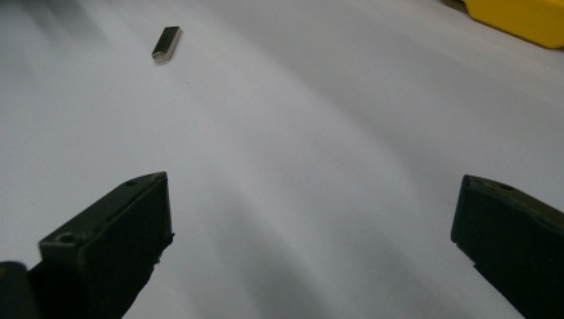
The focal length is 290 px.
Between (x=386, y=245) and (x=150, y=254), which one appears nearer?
(x=150, y=254)

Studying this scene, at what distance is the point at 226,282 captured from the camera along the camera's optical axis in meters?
0.120

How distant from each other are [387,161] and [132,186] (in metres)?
0.113

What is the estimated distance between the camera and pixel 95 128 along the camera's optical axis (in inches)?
7.01

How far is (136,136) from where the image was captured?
0.170m

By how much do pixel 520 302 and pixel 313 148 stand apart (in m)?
0.100

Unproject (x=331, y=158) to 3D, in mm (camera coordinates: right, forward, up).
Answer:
(25, 146, 0)

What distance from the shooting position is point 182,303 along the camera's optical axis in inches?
4.61

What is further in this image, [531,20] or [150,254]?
[531,20]

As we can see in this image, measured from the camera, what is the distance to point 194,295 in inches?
4.66

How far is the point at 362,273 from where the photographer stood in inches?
4.54

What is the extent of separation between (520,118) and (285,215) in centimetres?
13.0

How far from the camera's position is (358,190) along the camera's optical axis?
13.5cm

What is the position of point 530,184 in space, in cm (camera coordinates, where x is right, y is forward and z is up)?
(11.1, 12.8, -1.1)

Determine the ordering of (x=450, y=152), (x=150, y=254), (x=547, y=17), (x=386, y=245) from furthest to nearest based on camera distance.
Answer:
(x=547, y=17) → (x=450, y=152) → (x=386, y=245) → (x=150, y=254)

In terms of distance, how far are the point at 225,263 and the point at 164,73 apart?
0.140 m

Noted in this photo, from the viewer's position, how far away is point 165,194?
80 mm
